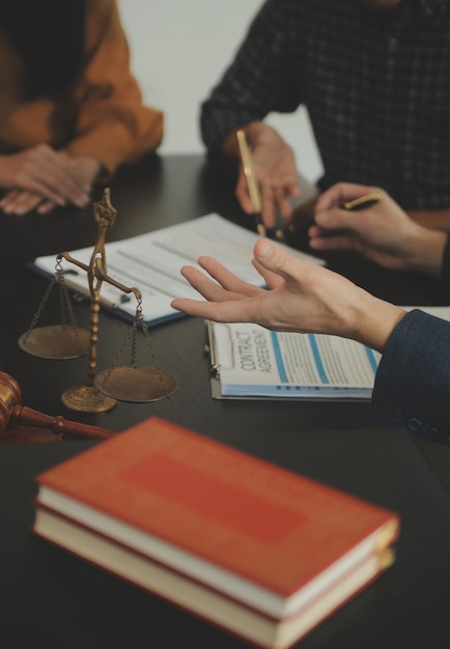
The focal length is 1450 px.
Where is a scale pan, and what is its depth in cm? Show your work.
Pixel: (136, 384)
Edges: (95, 382), (176, 386)
Size in pixels = sqrt((176 - 95)^2 + (386 - 382)^2) = 81 px
Real size: about 6.6 cm
Depth = focal length * real size / size in pixels = 1450 * 6.6 / 81 = 118.1 cm
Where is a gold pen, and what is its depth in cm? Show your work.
Pixel: (251, 180)
Edges: (240, 129), (262, 235)
Size in pixels = sqrt((262 - 240)^2 + (235 - 129)^2) = 108 px
Real size: about 12.8 cm
Depth = focal length * real size / size in pixels = 1450 * 12.8 / 108 = 171.9 cm
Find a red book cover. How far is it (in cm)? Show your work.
Pixel: (220, 504)
Edges: (43, 473), (388, 544)
Size in pixels = sqrt((388 - 43)^2 + (544 - 473)^2) = 352 px
Real size: about 21.2 cm
Depth = focal length * real size / size in pixels = 1450 * 21.2 / 352 = 87.3 cm
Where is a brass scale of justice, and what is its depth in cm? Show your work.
Pixel: (87, 341)
Edges: (93, 204), (112, 407)
Size in pixels = sqrt((112 - 93)^2 + (407 - 204)^2) = 204 px
Real size: about 16.7 cm
Depth = focal length * real size / size in pixels = 1450 * 16.7 / 204 = 118.7 cm
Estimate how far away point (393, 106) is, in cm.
182.4
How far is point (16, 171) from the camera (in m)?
1.714
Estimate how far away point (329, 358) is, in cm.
127.6
